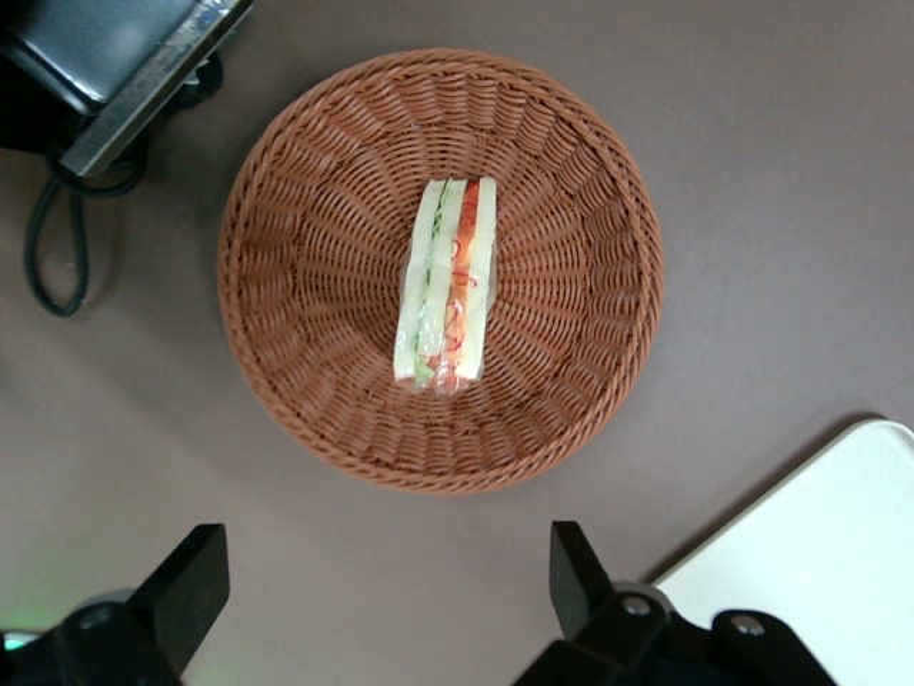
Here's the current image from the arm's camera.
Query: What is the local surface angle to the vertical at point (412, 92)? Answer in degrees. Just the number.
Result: 35
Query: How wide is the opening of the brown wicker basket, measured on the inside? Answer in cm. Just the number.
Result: 27
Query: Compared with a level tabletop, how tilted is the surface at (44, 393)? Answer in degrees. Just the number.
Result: 0
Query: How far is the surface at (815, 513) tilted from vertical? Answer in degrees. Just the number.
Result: 90
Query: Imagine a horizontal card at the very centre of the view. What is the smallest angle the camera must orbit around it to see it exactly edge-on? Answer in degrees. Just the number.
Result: 77
